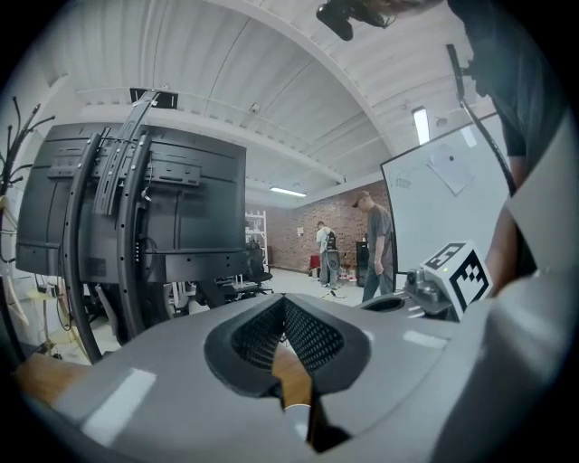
How far is the spot at pixel <349, 158> from me, looking through this camera? Round it.
~2.8 meters
In terms of depth, which comes first from the camera: the spot at pixel <317, 150> or the spot at pixel <228, 137>?
the spot at pixel <228, 137>
Range to the spot at pixel <255, 132>? Round it.
~2.0 meters
Seen from the camera, which is farther off, the spot at pixel <355, 116> or the spot at pixel <194, 309>?
the spot at pixel <194, 309>
distance from camera to the spot at pixel <326, 162>? Round it.
~3.0 meters
